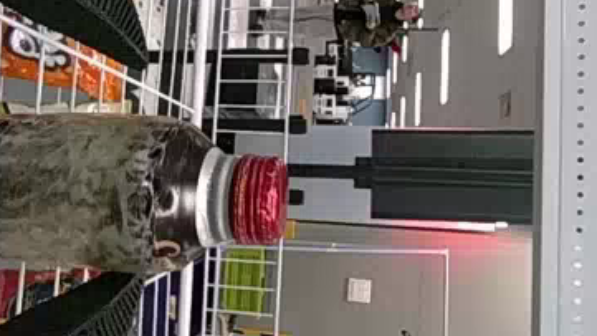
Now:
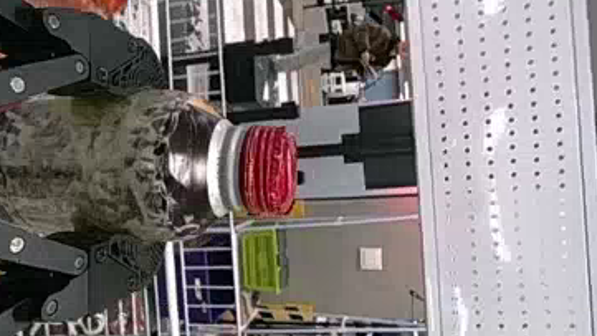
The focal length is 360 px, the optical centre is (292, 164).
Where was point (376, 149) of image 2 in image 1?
[389, 177]
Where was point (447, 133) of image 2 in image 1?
[585, 170]
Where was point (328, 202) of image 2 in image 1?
[320, 226]
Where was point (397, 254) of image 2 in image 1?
[387, 288]
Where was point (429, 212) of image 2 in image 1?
[552, 271]
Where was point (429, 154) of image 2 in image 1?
[558, 195]
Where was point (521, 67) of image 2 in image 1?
out of view
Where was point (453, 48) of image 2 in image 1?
out of view
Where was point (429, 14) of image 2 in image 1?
[573, 15]
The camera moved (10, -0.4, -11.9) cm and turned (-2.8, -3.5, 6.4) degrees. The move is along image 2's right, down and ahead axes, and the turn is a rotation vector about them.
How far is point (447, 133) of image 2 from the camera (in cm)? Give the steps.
In image 1: (585, 170)
Lens distortion: small
With the camera's turn undone = (585, 170) rotated by (2.8, 3.5, -6.4) degrees = (622, 116)
Parallax in x = 622 − 447 = 175 px
Pixels from centre = 622 − 292 = 330 px
Depth = (focal length × move right − pixels from centre × move ahead) / parallax = (360 × 10 − 330 × (-11.9)) / 175 = (3600 − (-3927)) / 175 = 7527 / 175 = 43.0 cm
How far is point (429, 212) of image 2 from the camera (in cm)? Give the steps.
In image 1: (552, 271)
Lens distortion: small
With the camera's turn undone = (552, 271) rotated by (2.8, 3.5, -6.4) degrees = (594, 225)
Parallax in x = 594 − 429 = 165 px
Pixels from centre = 594 − 292 = 302 px
Depth = (focal length × move right − pixels from centre × move ahead) / parallax = (360 × 10 − 302 × (-11.9)) / 165 = (3600 − (-3593.8)) / 165 = 7193.8 / 165 = 43.6 cm
